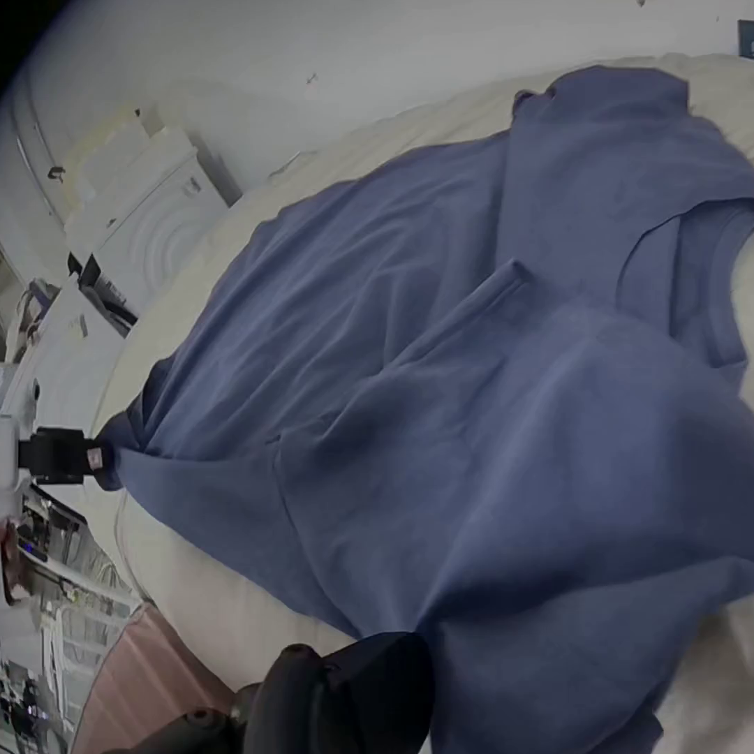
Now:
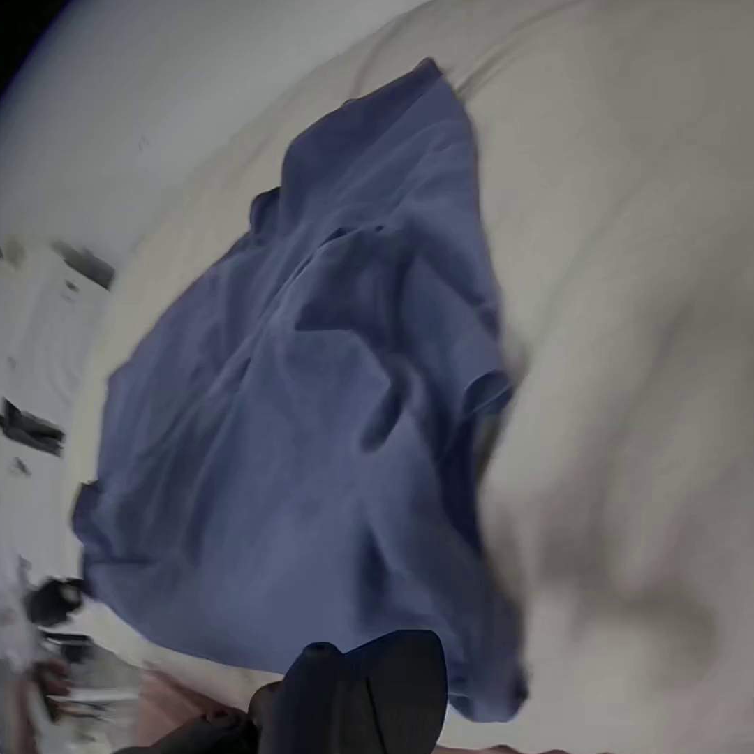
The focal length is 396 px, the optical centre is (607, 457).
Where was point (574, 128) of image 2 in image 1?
out of view
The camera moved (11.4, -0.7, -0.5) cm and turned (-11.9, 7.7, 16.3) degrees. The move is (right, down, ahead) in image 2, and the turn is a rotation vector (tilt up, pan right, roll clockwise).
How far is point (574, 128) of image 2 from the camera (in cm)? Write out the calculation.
In image 1: out of view, so can't triangulate
Depth ≈ 15.6 cm
